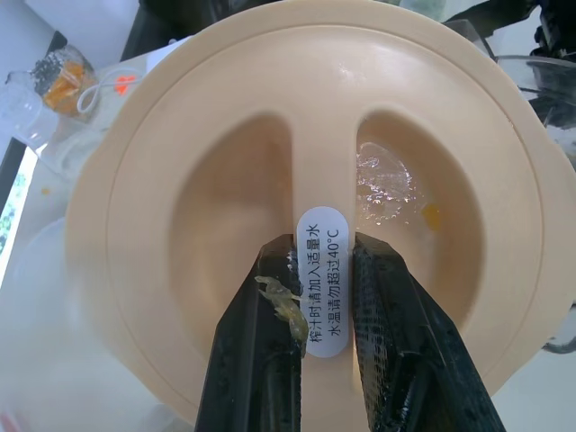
From where the picture was taken, the cream round plastic lid at (x=225, y=134) is about 95 millimeters away.
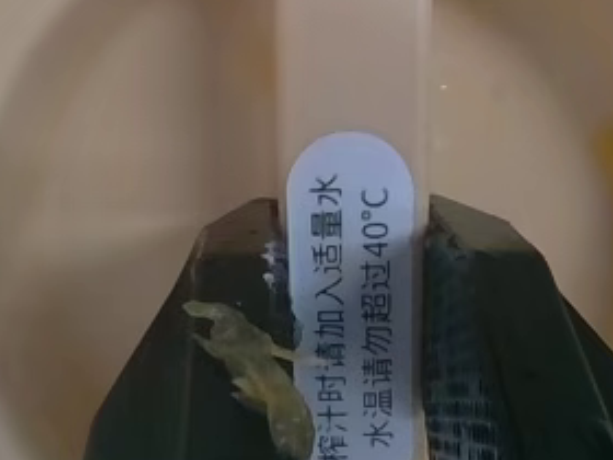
From where the picture was taken, the white label at (x=347, y=290) is about 90 millimeters away.
